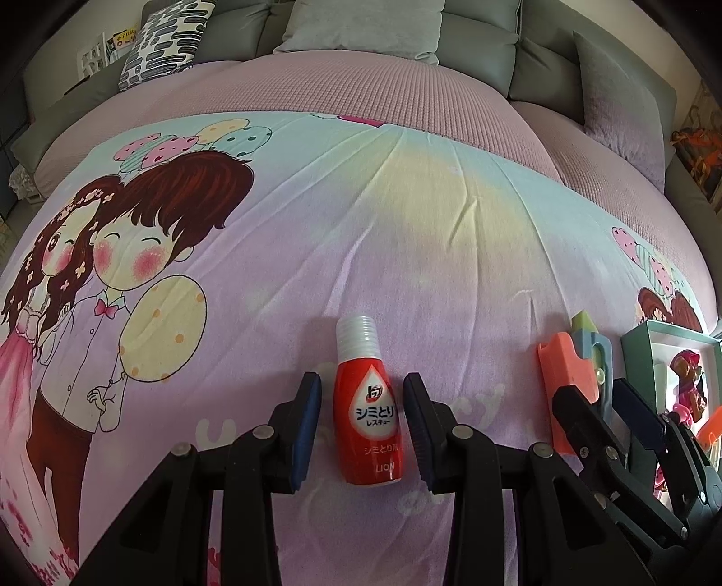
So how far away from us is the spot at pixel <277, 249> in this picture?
About 14.9 centimetres.
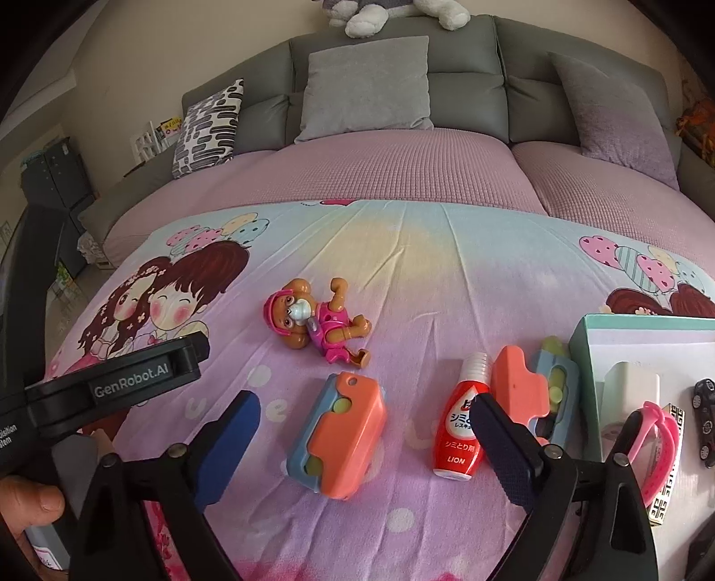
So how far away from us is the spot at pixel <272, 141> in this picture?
About 86.7 centimetres.
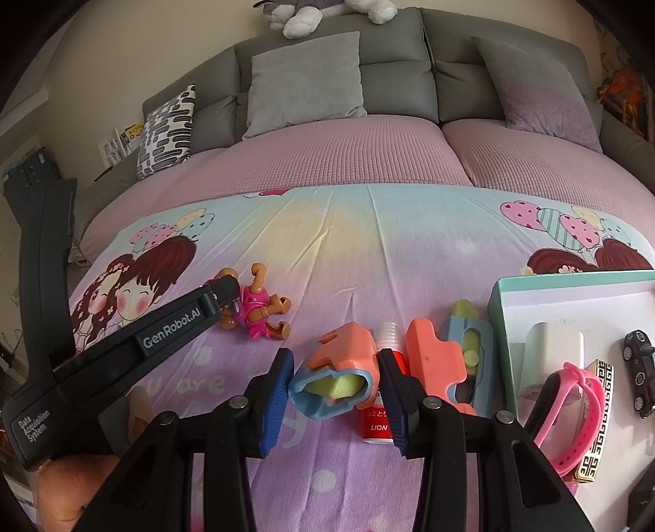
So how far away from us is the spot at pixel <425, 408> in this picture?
About 7.1 centimetres.
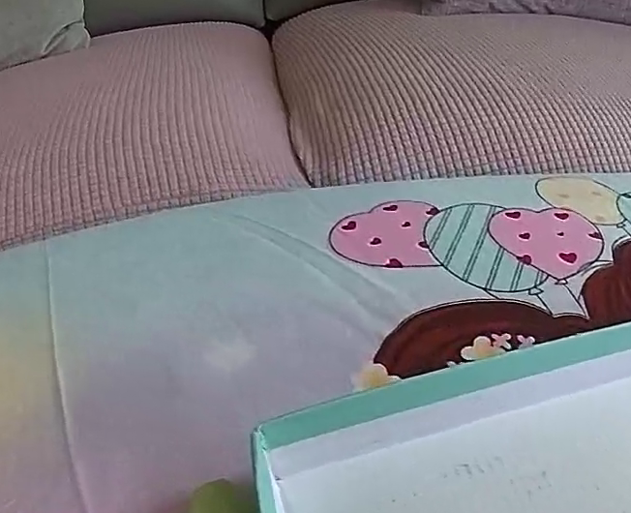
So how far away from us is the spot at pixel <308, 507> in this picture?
About 18.3 centimetres.
